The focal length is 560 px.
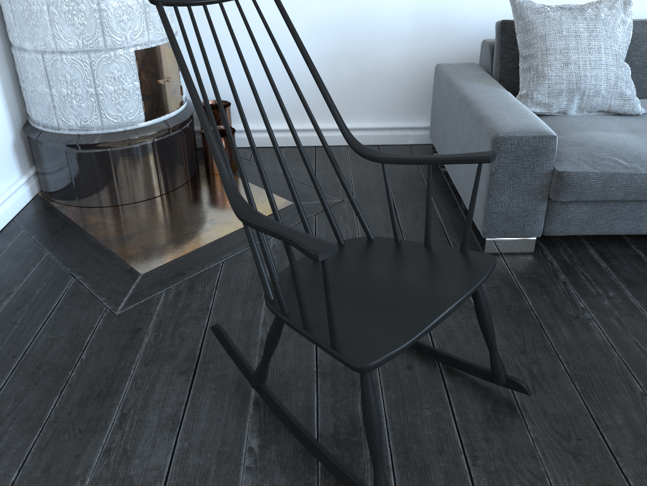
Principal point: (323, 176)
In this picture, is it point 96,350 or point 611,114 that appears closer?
point 96,350

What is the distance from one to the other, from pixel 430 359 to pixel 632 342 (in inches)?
24.1

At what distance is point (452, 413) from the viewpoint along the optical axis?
144 centimetres

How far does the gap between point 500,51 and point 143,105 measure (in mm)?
1606

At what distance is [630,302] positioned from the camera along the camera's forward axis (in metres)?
1.82

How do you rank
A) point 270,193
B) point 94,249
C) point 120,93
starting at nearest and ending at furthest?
point 270,193, point 94,249, point 120,93

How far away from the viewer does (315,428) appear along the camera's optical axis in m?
1.38

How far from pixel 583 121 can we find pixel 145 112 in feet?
6.00

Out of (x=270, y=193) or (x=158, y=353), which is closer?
(x=270, y=193)

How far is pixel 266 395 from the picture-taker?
144 centimetres

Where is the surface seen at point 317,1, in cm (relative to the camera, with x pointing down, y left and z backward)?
(-88, 3, -279)

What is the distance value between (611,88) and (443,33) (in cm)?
91

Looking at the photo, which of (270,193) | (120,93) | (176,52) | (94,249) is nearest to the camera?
(176,52)

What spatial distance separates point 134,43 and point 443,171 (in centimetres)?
154

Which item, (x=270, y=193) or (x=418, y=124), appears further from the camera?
(x=418, y=124)

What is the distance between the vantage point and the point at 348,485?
4.00ft

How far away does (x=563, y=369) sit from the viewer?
155 cm

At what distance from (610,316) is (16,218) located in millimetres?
2323

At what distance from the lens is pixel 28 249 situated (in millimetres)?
2157

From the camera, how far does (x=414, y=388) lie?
1496 millimetres

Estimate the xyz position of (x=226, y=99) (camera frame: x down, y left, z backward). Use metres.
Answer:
(-0.42, 0.52, -2.99)

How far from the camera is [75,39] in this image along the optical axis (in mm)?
2179

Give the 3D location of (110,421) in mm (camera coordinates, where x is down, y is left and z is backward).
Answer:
(620, 541, -1412)
